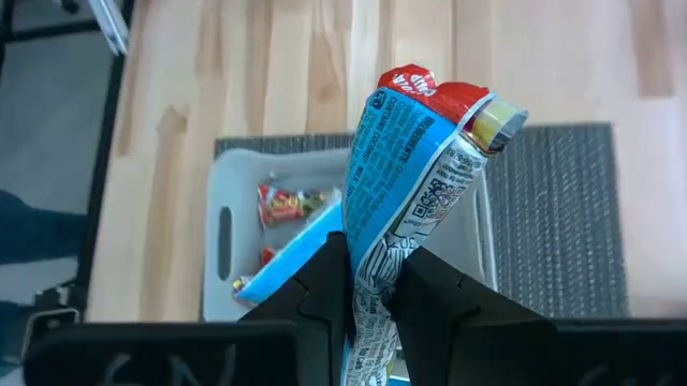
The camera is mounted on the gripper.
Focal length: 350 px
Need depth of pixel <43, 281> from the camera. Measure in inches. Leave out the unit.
14.9
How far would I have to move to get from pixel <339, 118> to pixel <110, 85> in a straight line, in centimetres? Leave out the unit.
29.0
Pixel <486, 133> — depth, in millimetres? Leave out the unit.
69
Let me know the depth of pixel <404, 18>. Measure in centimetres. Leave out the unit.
33.8
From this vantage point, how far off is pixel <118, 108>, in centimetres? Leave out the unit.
40.3
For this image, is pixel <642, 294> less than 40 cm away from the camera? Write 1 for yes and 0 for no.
1
